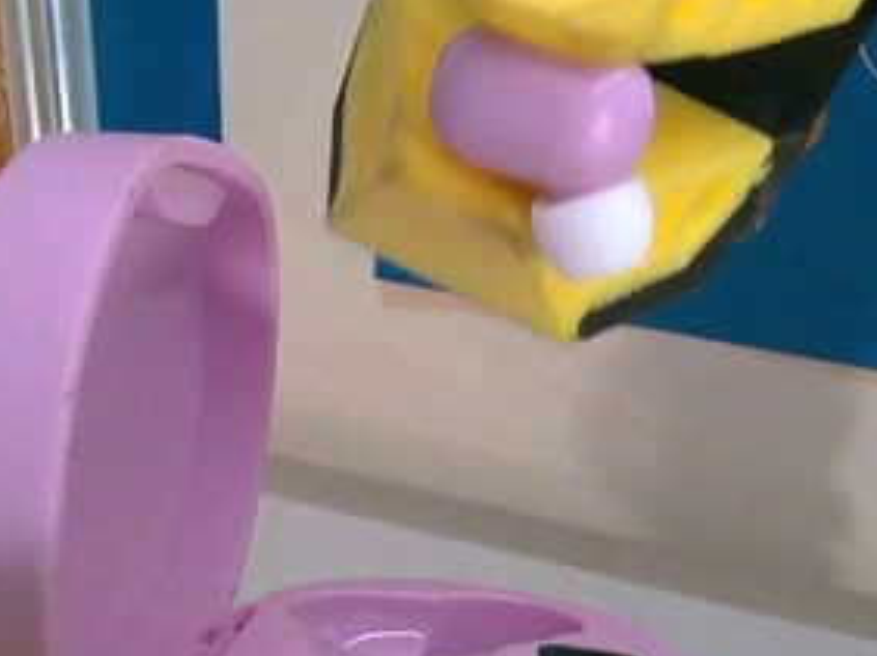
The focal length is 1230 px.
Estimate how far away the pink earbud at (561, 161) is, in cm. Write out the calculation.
Physical span ≈ 1.9 cm
Edges: (440, 133), (642, 181)
Apparent span = sqrt((642 - 440)^2 + (181 - 133)^2) = 208 px
Depth = focal length * physical span / apparent span = 1230 * 1.9 / 208 = 11.2 cm
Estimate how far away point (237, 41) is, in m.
0.760
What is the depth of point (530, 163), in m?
0.110
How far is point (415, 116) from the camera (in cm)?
12.1
